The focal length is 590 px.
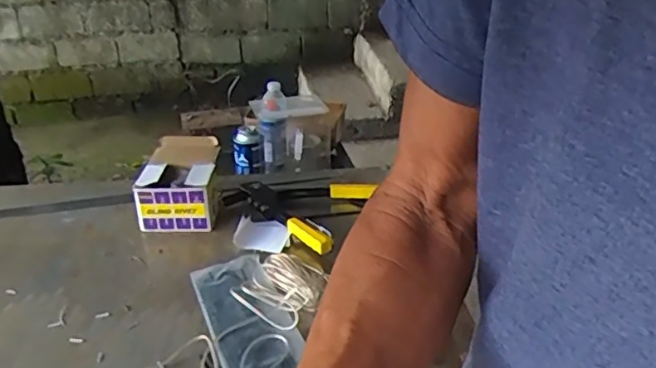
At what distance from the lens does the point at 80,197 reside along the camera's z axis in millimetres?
1025

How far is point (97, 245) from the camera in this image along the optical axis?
0.912 metres

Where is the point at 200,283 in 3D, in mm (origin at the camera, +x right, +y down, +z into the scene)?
(-172, 135, 794)

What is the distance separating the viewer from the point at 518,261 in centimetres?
28.3

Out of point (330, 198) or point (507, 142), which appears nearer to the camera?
point (507, 142)

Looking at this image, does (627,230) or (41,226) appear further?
(41,226)

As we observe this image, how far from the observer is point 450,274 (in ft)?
1.197

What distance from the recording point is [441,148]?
1.146ft

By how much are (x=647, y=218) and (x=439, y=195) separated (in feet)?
0.527

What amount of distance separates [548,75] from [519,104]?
0.075 feet

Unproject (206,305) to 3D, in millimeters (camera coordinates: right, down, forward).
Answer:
(-157, 157, 757)

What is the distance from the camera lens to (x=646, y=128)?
0.206 m

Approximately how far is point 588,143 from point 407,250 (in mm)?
152

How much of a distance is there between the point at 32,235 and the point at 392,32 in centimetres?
78.5

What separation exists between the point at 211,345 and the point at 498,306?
0.462 meters

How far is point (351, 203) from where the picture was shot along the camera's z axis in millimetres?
997

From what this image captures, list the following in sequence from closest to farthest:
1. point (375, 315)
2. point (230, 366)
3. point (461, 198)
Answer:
1. point (375, 315)
2. point (461, 198)
3. point (230, 366)

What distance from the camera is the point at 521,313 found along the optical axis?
0.292m

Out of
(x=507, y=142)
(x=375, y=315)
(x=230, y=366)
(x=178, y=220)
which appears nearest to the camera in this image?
(x=507, y=142)

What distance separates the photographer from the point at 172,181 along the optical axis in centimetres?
91.0

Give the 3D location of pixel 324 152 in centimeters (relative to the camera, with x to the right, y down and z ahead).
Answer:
(-0.9, -7.5, 138.3)

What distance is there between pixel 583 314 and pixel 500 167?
0.288 feet

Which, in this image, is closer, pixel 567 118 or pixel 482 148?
pixel 567 118
